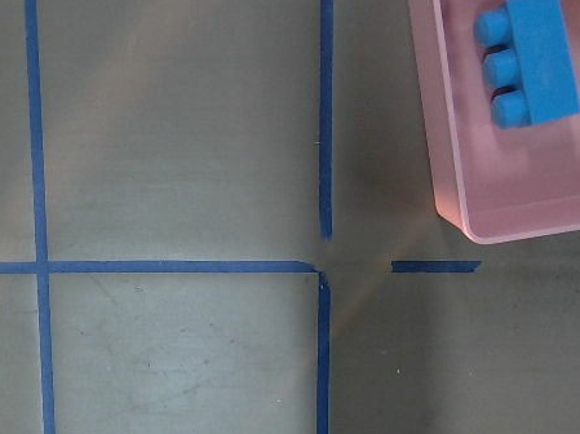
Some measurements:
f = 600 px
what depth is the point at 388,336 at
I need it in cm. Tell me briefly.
Roughly 51.0 cm from the viewpoint.

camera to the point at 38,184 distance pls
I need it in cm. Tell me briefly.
The point at 38,184 sits about 49.5 cm away.

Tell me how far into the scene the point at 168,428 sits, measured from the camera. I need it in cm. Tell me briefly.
It's roughly 51.3 cm from the lens.

